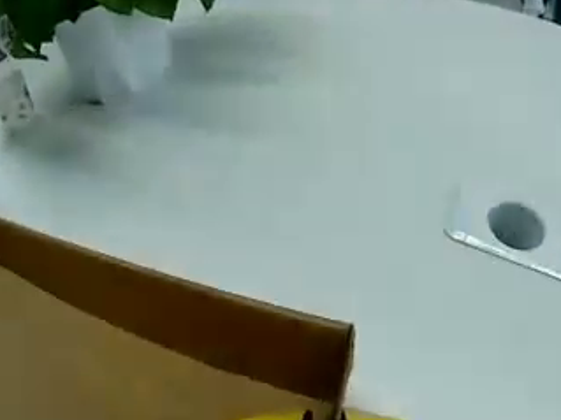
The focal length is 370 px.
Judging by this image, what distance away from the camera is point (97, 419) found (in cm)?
14.2

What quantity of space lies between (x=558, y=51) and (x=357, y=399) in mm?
558

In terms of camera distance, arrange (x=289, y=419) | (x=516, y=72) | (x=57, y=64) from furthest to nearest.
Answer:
(x=57, y=64), (x=516, y=72), (x=289, y=419)

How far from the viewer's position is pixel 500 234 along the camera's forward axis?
20.7 cm

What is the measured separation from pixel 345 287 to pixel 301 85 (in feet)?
0.79

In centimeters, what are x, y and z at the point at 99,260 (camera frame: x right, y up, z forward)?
(-8.9, -2.3, 16.5)

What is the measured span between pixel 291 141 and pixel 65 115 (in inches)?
13.65

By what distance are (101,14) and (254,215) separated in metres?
0.30

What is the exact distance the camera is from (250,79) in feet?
1.30

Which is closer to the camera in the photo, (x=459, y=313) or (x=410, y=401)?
(x=410, y=401)

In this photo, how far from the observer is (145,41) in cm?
40.2

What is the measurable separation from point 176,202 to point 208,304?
14.3cm

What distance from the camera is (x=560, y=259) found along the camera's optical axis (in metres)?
0.18

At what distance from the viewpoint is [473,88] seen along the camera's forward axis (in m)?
0.33

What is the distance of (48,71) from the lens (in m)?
0.65

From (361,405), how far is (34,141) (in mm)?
487

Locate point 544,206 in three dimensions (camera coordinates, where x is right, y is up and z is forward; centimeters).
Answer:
(18.6, 0.6, 21.6)

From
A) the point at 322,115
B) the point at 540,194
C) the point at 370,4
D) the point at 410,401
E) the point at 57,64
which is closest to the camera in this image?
the point at 410,401

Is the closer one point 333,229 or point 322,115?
point 333,229

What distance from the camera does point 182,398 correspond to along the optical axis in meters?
0.15

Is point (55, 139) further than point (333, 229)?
Yes

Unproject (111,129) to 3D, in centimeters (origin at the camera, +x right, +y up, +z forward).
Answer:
(-18.8, 9.1, 37.7)

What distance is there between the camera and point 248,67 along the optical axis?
1.384ft
